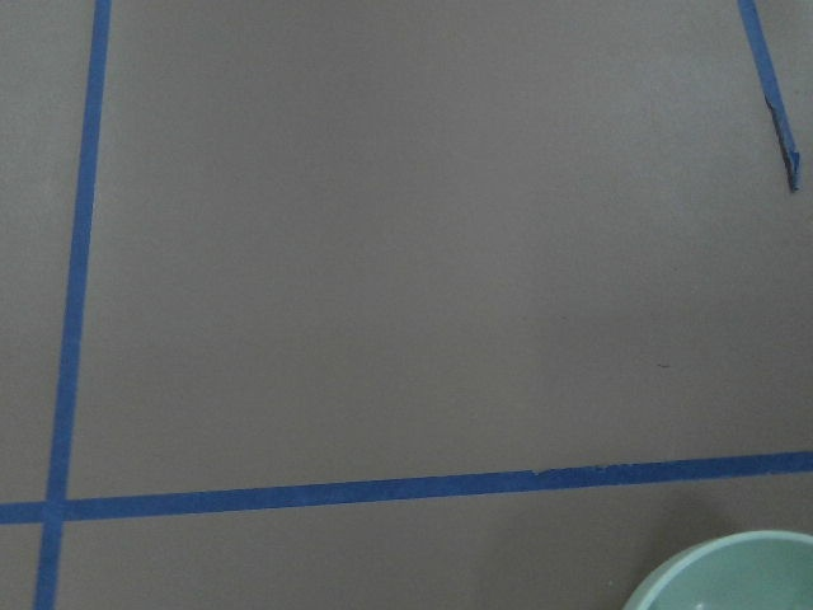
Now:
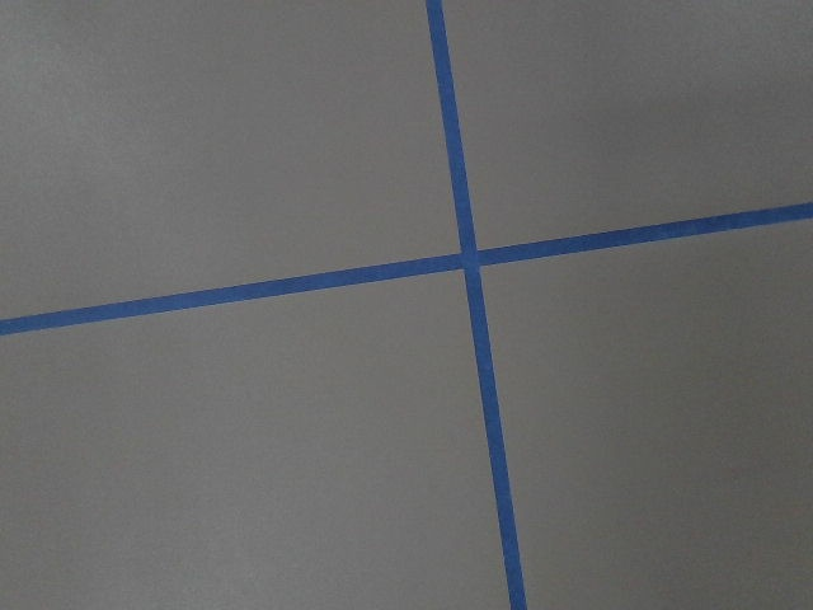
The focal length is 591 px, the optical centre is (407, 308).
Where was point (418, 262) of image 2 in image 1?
out of view
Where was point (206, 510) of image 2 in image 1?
out of view
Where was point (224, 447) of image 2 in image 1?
out of view
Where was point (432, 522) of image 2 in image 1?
out of view
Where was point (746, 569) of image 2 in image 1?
out of view
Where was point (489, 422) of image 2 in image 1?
out of view
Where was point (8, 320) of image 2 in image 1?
out of view
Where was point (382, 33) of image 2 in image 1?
out of view
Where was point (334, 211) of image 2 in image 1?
out of view
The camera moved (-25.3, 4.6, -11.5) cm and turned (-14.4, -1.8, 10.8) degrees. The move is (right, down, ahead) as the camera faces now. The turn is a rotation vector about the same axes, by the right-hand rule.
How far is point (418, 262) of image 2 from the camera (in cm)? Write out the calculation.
Match in image 1: out of view, so can't triangulate
Depth by eye ≈ 37.3 cm
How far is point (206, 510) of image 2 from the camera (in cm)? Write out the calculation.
Match in image 1: out of view, so can't triangulate
Depth by eye ≈ 38.1 cm
